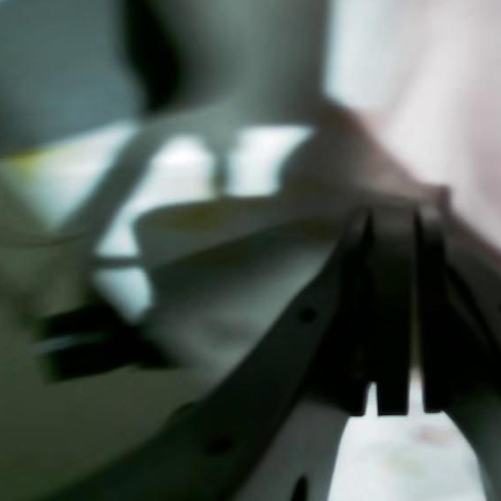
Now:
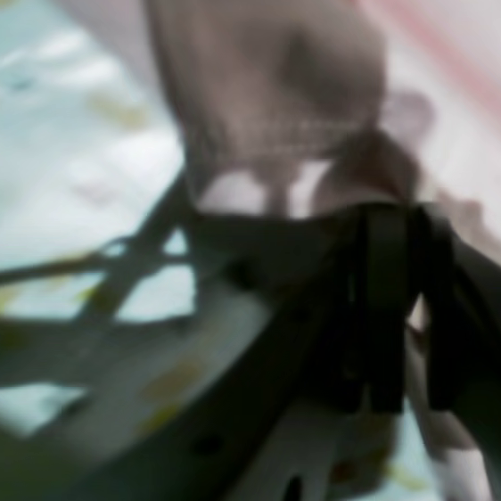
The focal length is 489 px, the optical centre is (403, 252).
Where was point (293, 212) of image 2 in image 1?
[494, 179]
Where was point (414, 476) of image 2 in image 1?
hidden
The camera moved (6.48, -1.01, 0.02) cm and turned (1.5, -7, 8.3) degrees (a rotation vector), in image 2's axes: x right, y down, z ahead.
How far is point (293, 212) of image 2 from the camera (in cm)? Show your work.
Same point in image 1: (494, 179)
Lens distortion: small
Corrected for the turn = (494, 179) rotated by (-1.5, 7, -8.3) degrees = (546, 173)
Disparity in x = 546 - 293 = 253 px
Pixels from centre = 546 - 403 = 143 px
Depth = (focal length × move right - pixels from centre × move ahead) / disparity = (489 × 6.48 - 143 × 0.02) / 253 = (3168.72 - 2.86) / 253 = 3165.86 / 253 = 12.5 cm
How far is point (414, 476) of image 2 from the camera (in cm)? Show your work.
Same point in image 1: hidden, so can't triangulate
Estimated depth ≈ 18.0 cm
